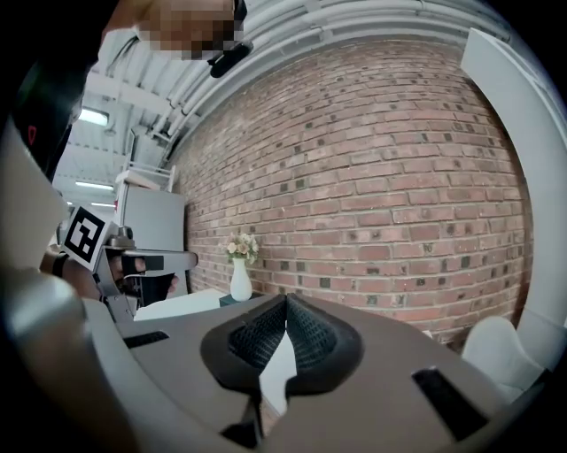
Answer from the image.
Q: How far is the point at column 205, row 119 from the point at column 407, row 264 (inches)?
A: approximately 88.4 inches
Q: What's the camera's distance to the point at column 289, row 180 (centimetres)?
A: approximately 61.5 centimetres
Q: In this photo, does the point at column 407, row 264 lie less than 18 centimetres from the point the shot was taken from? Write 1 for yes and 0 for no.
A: 0
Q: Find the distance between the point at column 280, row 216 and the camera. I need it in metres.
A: approximately 0.626 metres
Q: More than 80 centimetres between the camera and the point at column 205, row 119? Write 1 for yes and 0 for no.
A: 1
